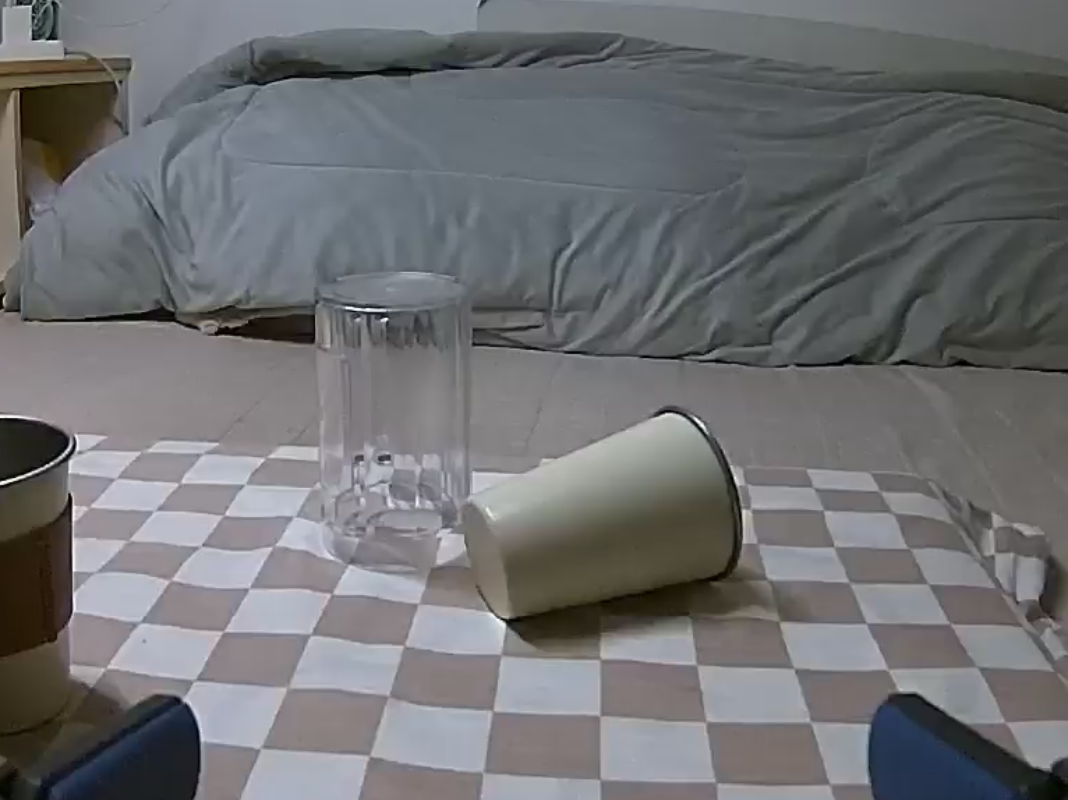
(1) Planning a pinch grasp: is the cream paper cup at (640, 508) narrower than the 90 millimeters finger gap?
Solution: yes
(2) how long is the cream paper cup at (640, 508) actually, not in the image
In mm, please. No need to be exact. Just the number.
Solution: 118
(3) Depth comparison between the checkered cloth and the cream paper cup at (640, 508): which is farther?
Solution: cream paper cup
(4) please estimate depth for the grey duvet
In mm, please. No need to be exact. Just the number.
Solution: 1192
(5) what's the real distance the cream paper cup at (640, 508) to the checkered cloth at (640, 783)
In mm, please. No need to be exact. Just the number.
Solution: 131
